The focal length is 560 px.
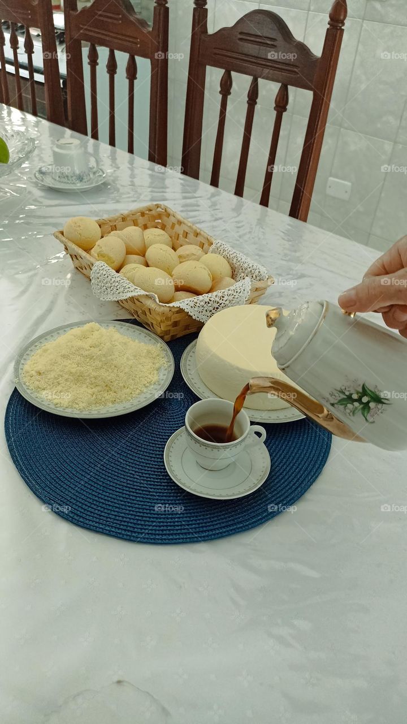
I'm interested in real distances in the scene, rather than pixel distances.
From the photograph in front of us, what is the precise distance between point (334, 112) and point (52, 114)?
3.39 feet

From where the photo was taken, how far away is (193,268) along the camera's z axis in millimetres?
879

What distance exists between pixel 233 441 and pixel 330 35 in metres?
0.96

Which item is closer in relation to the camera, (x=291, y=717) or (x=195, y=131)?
(x=291, y=717)

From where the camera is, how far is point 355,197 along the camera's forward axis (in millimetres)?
2193

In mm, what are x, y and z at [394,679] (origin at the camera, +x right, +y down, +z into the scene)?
(164, 273, 486)

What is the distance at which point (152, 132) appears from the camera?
1676 mm

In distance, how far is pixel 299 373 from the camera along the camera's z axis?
54 centimetres

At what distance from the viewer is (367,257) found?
113 centimetres

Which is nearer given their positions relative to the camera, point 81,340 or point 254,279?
point 81,340

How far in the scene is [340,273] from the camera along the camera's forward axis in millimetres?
1065

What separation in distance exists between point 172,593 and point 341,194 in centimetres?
198

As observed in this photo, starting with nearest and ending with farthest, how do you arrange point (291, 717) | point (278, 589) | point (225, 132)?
1. point (291, 717)
2. point (278, 589)
3. point (225, 132)

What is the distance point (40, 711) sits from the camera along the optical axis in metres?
0.45

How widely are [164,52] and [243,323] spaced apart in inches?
41.7

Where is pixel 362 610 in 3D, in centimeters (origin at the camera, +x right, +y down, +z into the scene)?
(15, 23, 53)

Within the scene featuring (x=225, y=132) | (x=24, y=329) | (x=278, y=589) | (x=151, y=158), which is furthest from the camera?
(x=225, y=132)

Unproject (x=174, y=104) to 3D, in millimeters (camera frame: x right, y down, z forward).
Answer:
(-143, -1261, 2771)

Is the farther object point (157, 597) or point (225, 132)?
point (225, 132)

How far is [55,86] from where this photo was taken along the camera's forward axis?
1.69m

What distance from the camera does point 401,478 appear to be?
670mm

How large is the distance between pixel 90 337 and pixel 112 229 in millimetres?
351

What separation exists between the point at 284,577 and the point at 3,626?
0.86ft
